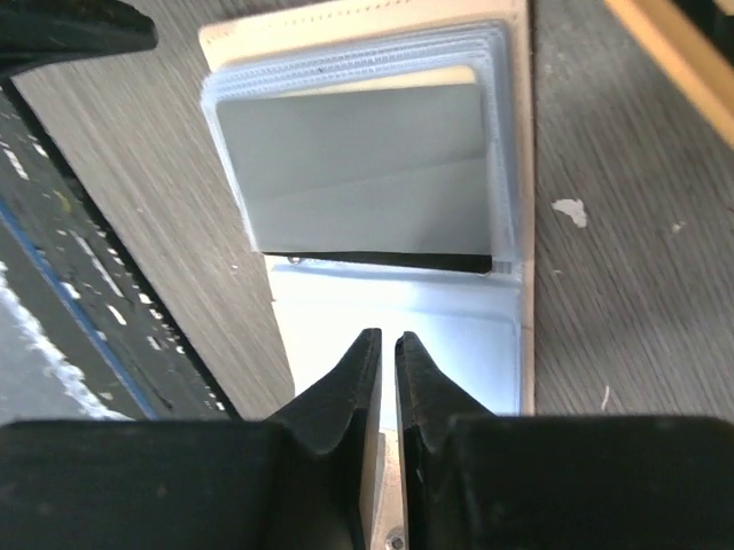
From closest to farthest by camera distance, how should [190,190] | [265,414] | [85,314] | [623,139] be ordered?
[623,139]
[190,190]
[265,414]
[85,314]

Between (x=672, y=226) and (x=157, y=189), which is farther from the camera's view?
(x=157, y=189)

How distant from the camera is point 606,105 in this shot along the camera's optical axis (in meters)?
0.123

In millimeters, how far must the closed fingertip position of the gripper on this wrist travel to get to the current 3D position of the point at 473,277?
36

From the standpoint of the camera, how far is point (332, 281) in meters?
0.185

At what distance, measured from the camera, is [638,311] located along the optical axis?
14.0 cm

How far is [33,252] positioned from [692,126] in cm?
30.6

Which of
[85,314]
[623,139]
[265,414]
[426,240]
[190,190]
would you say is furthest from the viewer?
[85,314]

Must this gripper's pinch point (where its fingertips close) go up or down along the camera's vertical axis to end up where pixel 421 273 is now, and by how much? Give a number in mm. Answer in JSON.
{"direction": "up", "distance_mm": 20}

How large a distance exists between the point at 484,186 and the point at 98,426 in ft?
0.390

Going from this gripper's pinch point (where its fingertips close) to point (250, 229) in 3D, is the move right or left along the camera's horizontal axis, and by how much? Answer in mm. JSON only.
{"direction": "left", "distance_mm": 46}

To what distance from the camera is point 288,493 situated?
0.044 metres

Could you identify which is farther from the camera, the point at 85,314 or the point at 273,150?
the point at 85,314

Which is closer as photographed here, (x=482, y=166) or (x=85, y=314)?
(x=482, y=166)

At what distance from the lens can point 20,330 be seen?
0.322 meters

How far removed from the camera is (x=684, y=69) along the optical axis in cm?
7.7

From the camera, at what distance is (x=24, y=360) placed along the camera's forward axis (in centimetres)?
33.9

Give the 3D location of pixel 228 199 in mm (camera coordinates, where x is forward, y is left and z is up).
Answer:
(198, 54, 29)

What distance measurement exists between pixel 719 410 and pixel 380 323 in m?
0.112

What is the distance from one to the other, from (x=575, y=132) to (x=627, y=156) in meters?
0.015

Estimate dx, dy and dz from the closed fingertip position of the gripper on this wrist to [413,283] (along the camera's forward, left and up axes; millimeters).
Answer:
(21, -11, 17)

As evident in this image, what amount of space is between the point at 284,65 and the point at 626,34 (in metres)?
0.091

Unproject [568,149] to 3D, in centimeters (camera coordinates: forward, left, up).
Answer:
(13.2, -5.5, 3.4)

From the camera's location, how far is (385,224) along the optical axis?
153 millimetres

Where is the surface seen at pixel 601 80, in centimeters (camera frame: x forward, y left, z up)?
(12.1, -5.9, 4.9)

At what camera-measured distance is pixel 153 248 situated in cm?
23.2

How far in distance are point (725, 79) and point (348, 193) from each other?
9.9cm
